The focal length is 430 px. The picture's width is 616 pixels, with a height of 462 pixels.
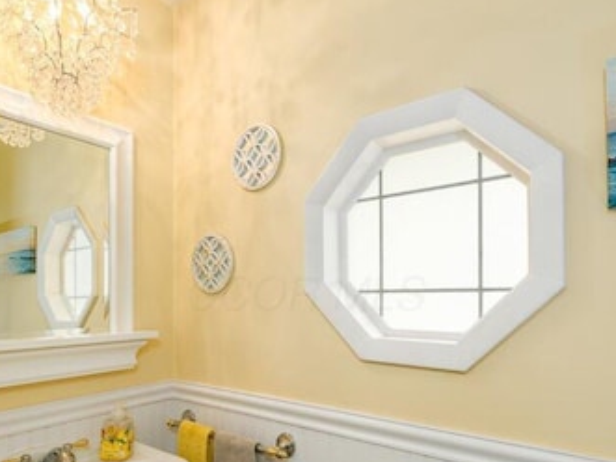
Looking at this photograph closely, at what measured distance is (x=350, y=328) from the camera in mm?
1158

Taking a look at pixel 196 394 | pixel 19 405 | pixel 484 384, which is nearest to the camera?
pixel 484 384

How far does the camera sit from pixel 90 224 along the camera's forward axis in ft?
4.70

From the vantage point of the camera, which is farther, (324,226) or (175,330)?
(175,330)

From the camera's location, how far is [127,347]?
55.6 inches

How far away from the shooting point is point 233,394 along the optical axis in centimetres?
138

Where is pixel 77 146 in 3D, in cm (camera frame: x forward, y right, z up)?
(143, -74, 26)

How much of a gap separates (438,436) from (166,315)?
3.49 ft

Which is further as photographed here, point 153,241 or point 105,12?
point 153,241

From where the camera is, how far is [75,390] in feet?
4.26

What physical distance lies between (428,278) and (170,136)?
1.10m

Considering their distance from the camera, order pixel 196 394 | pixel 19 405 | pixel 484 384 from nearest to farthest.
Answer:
1. pixel 484 384
2. pixel 19 405
3. pixel 196 394

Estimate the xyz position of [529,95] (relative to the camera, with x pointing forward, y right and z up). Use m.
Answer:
(1.00, 0.49, 0.28)

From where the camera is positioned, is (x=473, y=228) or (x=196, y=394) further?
(x=196, y=394)

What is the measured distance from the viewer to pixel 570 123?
94cm

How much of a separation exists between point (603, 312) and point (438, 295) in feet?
1.44

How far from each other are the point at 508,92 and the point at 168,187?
1183 millimetres

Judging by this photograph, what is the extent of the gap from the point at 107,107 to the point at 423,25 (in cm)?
102

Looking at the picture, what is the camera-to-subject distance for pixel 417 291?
1.27 metres

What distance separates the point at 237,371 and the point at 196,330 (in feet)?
0.81

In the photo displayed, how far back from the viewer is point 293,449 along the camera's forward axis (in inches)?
47.9

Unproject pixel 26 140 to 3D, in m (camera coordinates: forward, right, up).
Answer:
(1.30, -0.82, 0.25)

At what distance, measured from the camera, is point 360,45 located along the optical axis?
128 cm
